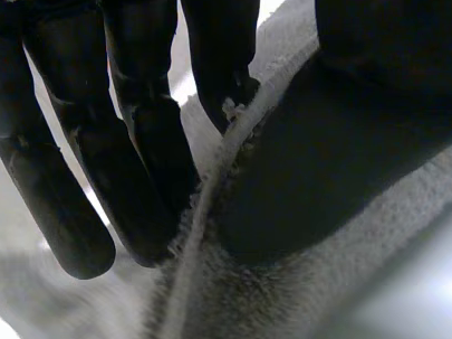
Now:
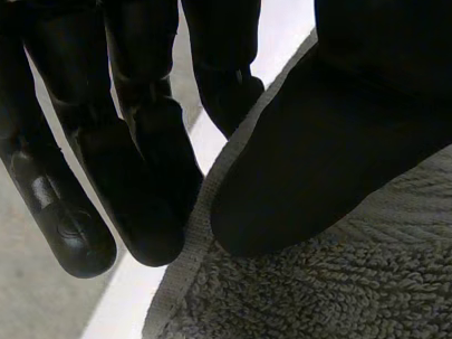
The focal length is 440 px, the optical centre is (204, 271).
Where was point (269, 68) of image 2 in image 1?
hidden
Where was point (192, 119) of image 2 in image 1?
hidden
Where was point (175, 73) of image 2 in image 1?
hidden
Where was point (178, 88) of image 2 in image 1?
hidden
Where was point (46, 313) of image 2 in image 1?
out of view
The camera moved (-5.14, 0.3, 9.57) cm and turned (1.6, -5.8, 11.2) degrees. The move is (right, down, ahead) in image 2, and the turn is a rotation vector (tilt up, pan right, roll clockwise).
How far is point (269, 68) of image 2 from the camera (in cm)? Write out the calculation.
In image 1: hidden, so can't triangulate
Depth by eye: about 44.3 cm
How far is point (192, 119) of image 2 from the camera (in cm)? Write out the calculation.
In image 1: hidden, so can't triangulate
Depth by eye: about 59.1 cm
